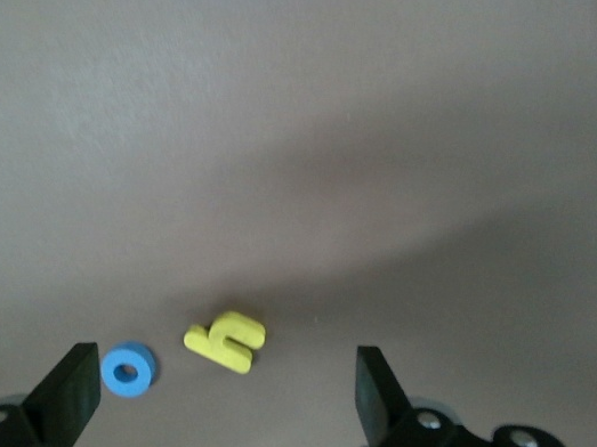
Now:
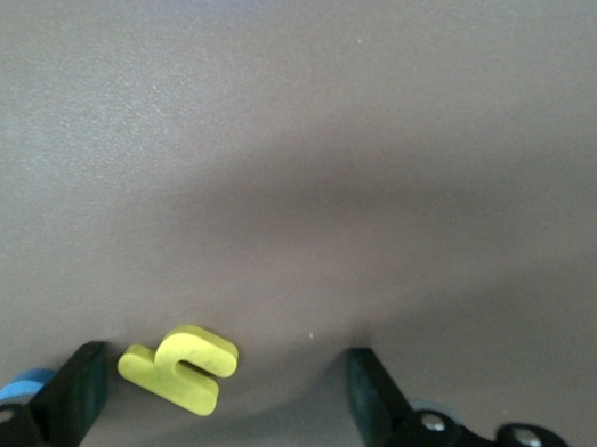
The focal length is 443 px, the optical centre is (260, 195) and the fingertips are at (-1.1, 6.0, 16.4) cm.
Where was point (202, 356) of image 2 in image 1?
[241, 334]
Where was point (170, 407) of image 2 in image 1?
[220, 368]
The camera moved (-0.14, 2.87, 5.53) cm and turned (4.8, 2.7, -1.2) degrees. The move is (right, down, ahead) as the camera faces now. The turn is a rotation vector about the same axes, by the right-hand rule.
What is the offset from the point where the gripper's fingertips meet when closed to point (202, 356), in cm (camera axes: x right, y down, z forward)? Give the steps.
Same point in image 1: (241, 334)
Lens distortion: small
Without the rotation = (241, 334) rotated by (-4.8, -2.7, 1.2) degrees = (216, 376)
Disparity in y = 376 - 356 = 20 px
Pixels from centre = 376 - 195 = 181 px
Depth = (focal length * move down - pixels from centre * move ahead) / disparity = (443 * 2.87 - 181 * 5.53) / 20 = (1271.41 - 1000.93) / 20 = 270.48 / 20 = 13.5 cm
Right of the camera = (x - centre x) * depth / focal length = (202 - 260) * 13.5 / 443 = -1.8 cm
Down from the camera = (y - centre y) * depth / focal length = (356 - 195) * 13.5 / 443 = 4.9 cm
From the fingertips = (right, down, depth) - fingertips = (-1.8, 4.9, 13.5) - (-1.1, 6.0, 16.4) = (-0.7, -1.1, -2.9) cm
Would the fingertips close on that exact spot? maybe
